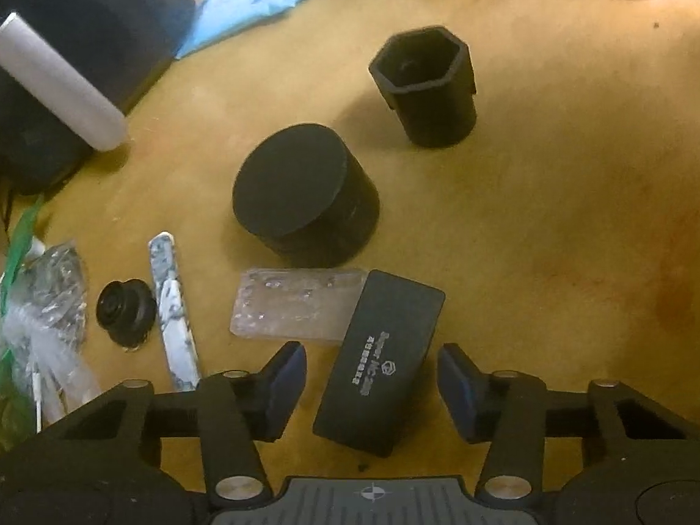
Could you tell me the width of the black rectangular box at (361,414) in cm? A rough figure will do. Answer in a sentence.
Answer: Edge to edge, the black rectangular box at (361,414) spans 3 cm.
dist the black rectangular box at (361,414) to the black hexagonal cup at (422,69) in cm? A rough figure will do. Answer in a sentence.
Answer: In the real scene, the black rectangular box at (361,414) and the black hexagonal cup at (422,69) are separated by 16 cm, point to point.
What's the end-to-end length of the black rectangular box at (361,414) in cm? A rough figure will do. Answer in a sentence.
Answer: Based on the photo, the length of the black rectangular box at (361,414) is estimated at 7 cm.
